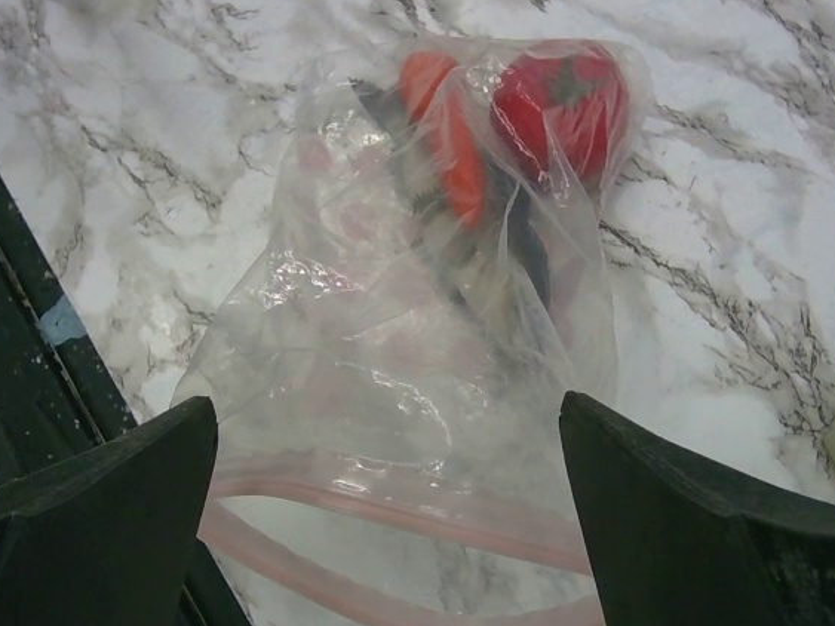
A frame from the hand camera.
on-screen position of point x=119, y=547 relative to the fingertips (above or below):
Below.
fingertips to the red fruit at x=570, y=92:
235 millimetres.
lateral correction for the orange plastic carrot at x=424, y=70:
17 millimetres right.
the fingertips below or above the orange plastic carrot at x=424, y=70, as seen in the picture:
Below.
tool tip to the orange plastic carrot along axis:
267 millimetres.
